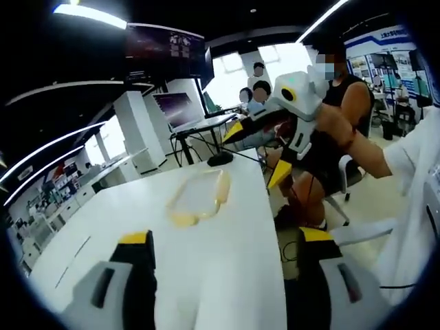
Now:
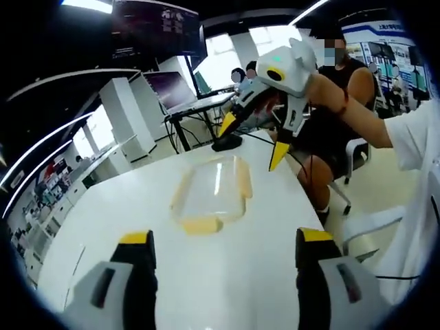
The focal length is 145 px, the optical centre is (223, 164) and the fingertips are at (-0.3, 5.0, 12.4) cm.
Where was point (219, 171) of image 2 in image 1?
[208, 182]
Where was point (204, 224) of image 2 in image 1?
[185, 219]
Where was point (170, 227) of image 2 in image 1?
[162, 221]
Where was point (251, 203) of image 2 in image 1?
[224, 207]
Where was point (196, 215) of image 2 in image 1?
[182, 213]
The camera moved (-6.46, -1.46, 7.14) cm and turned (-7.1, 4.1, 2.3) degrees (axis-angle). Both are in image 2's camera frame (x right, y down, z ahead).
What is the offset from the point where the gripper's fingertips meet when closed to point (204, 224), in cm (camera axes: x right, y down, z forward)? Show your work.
In image 1: (185, 219)
Lens distortion: small
Without the rotation = (185, 219) rotated by (7.1, -4.1, -2.3) degrees = (177, 202)
Parallax in x = 177 − 204 = -27 px
Pixels from centre = 177 − 223 = -46 px
Depth = (focal length × move right − pixels from centre × move ahead) ÷ parallax = (145 × (-6.46) − (-46) × 7.14) ÷ (-27) = (-936.7 − (-328.44)) ÷ (-27) = -608.26 ÷ (-27) = 22.5 cm
Right of the camera ≈ -3.2 cm
Down from the camera ≈ 10.0 cm
From the fingertips = (right, down, depth) − fingertips = (-3.2, 10.0, 22.5) − (-0.3, 5.0, 12.4) = (-2.9, 5.0, 10.1) cm
Between the fingers? no
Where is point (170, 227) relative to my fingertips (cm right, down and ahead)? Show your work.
In image 1: (162, 221)
Lens distortion: significant, but it mostly cancels in the depth
Without the rotation = (162, 221) rotated by (7.1, -4.1, -2.3) degrees = (154, 205)
Parallax in y = 205 − 227 = -22 px
Pixels from centre = 205 − 164 = 41 px
Depth = (focal length × move down − pixels from centre × move ahead) ÷ parallax = (145 × (-1.46) − 41 × 7.14) ÷ (-22) = (-211.7 − 292.74) ÷ (-22) = -504.44 ÷ (-22) = 22.9 cm
Right of the camera ≈ -9.5 cm
Down from the camera ≈ 11.4 cm
From the fingertips = (right, down, depth) − fingertips = (-9.5, 11.4, 22.9) − (-0.3, 5.0, 12.4) = (-9.2, 6.4, 10.5) cm
Between the fingers? no
